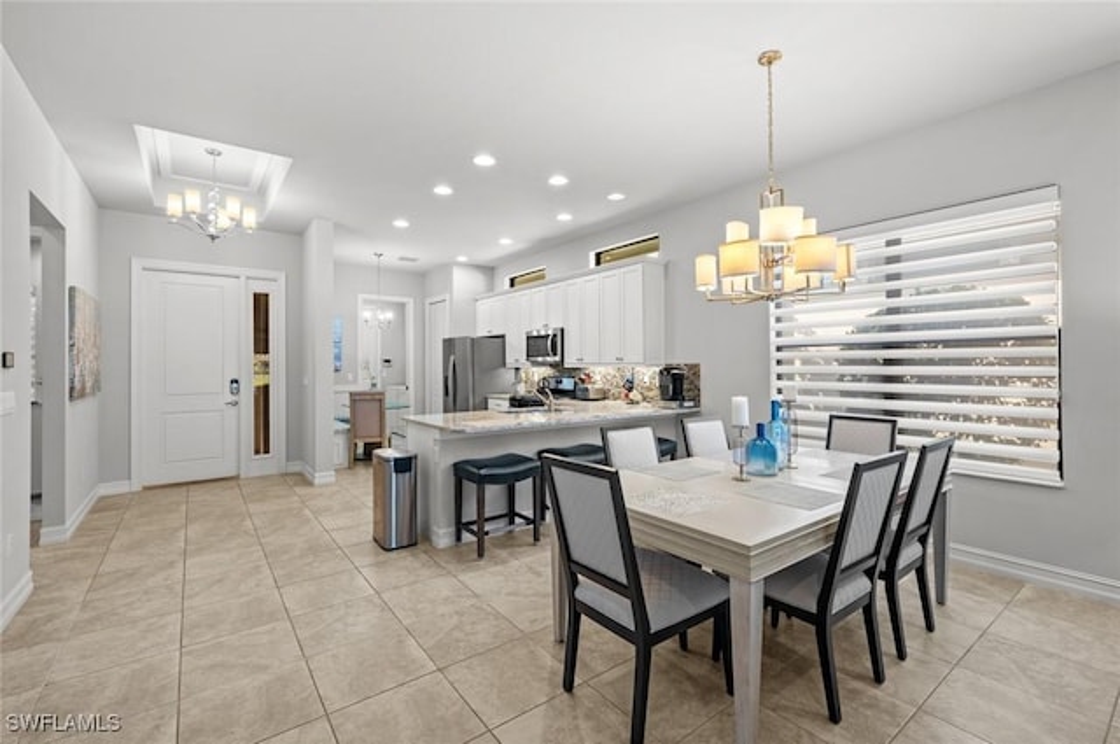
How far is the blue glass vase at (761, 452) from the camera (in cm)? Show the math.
Edge pixels: (762, 422), (761, 476)
Physical size ≈ 26.5 cm
Size in pixels = √((762 - 761)² + (476 - 422)²) = 54 px
Focal length ≈ 530 px
Depth = focal length × physical size / size in pixels = 530 × 26.5 / 54 = 260.1 cm
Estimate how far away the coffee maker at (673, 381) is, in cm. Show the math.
Edge pixels: (671, 366), (671, 401)
Physical size ≈ 34.6 cm
Size in pixels = 401 - 366 = 35 px
Depth = focal length × physical size / size in pixels = 530 × 34.6 / 35 = 523.9 cm
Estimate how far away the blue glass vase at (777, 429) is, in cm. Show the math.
Edge pixels: (770, 402), (786, 466)
Physical size ≈ 34.7 cm
Size in pixels = √((786 - 770)² + (466 - 402)²) = 66 px
Depth = focal length × physical size / size in pixels = 530 × 34.7 / 66 = 278.7 cm
